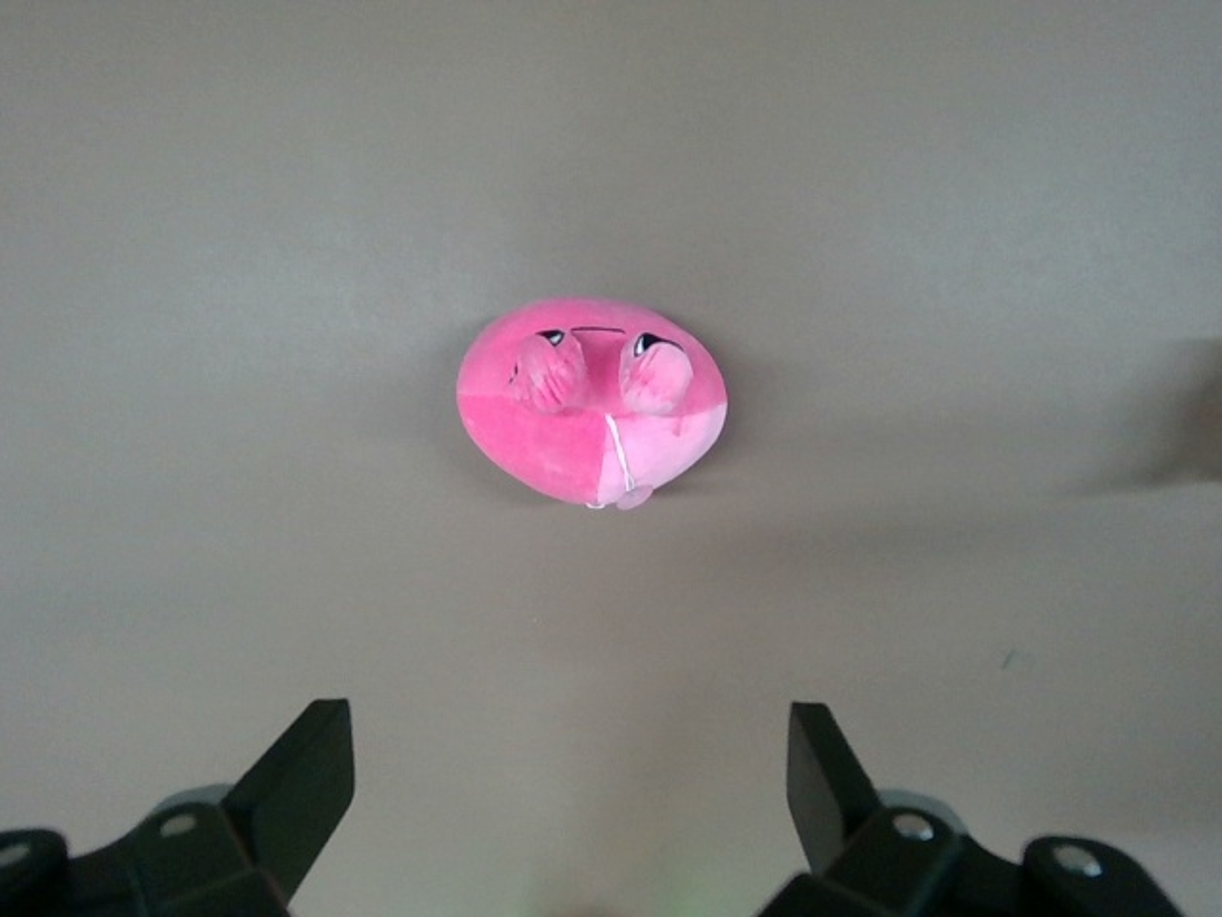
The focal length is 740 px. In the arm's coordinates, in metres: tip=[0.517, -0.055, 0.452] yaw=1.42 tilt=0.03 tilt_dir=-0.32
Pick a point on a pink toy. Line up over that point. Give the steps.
Pink toy: at (592, 400)
Where the gripper would land: (604, 499)
Gap right in the image ≈ -0.005 m
Gap up in the image ≈ 0.069 m
Image right, in the arm's axes = (cos(yaw), sin(yaw)) = (cos(1.42), sin(1.42)) = (0.150, 0.989)
Image up, in the arm's axes = (-sin(yaw), cos(yaw)) = (-0.989, 0.150)
Move = gap right × image right + gap up × image up = -0.005 × (0.150, 0.989) + 0.069 × (-0.989, 0.150) = (-0.069, 0.005) m
Goal = tip + move = (0.517, -0.055) + (-0.069, 0.005) = (0.448, -0.050) m
Length of the move = √((-0.069)² + 0.005²) = 0.069 m
Lined up before moving (within 0.02 m)? 0.069 ≥ 0.02, so no
